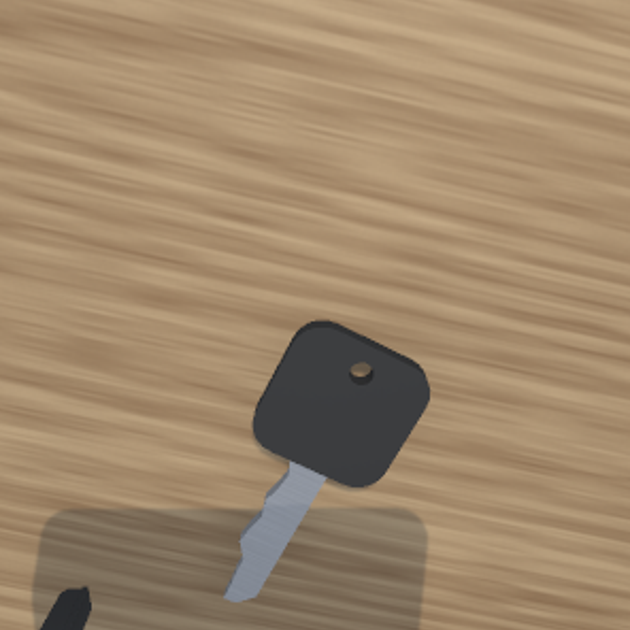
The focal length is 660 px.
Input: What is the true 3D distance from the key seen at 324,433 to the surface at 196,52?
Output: 6.3 cm
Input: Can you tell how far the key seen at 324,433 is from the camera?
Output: 11.2 cm
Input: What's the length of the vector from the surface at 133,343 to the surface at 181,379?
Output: 1.0 cm
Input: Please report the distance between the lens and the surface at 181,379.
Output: 11.3 cm
